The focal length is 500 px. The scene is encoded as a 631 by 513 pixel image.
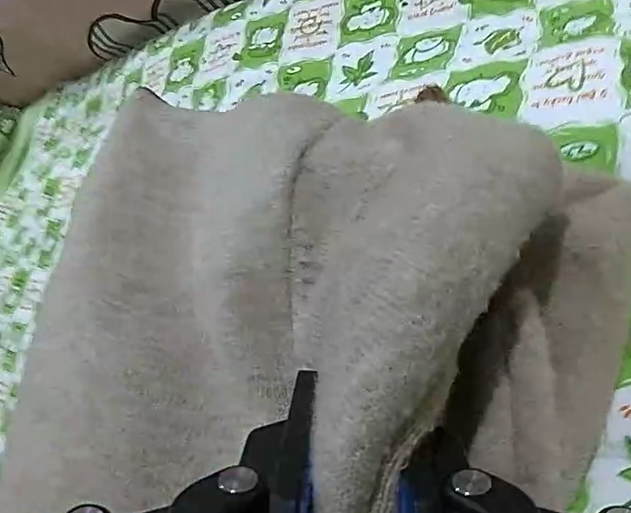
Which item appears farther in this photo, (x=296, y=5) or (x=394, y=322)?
(x=296, y=5)

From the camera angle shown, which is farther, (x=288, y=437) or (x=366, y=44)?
(x=366, y=44)

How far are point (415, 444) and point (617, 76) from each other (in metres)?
0.157

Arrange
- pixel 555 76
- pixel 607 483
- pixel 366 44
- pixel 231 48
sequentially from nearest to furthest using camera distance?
pixel 607 483 < pixel 555 76 < pixel 366 44 < pixel 231 48

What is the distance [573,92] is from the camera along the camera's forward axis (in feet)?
0.548

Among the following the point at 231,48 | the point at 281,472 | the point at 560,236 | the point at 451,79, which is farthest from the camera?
the point at 231,48

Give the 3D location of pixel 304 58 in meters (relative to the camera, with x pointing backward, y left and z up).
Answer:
(-0.305, 0.008, 0.127)

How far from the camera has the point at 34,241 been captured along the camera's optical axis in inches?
16.73

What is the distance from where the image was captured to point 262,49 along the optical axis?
0.330m

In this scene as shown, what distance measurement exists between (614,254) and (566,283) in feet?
0.062

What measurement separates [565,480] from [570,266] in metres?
0.065

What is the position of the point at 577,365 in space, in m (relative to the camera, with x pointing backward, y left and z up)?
(-0.128, -0.076, -0.032)

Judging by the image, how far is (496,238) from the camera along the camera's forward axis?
10.1 centimetres

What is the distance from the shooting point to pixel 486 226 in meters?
0.101

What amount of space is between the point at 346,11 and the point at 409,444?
284 millimetres

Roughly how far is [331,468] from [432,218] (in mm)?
54

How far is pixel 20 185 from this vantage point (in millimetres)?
514

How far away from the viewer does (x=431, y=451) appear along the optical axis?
0.293ft

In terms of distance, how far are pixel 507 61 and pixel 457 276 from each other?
0.152m

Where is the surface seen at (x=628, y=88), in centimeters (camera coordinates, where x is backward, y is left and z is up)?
(-15.1, -11.5, 6.3)

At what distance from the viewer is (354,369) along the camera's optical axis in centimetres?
9.4

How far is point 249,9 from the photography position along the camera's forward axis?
35.0 cm

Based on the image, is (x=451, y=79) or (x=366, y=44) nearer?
(x=451, y=79)
